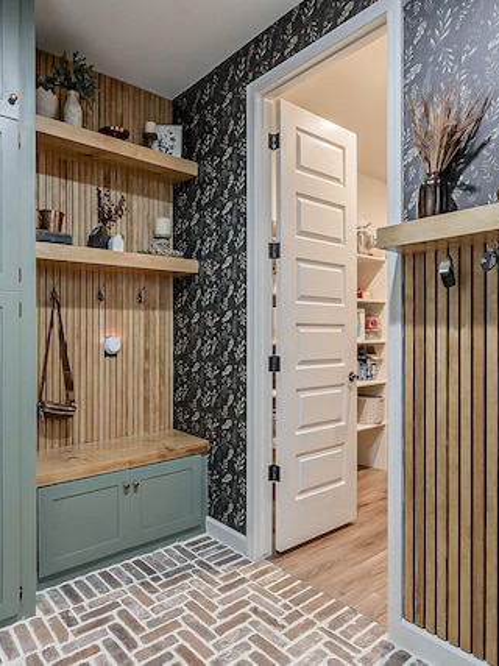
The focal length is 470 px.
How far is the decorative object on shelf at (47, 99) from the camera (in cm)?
250.2
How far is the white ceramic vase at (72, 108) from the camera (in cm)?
254.5
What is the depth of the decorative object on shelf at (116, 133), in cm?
269.3
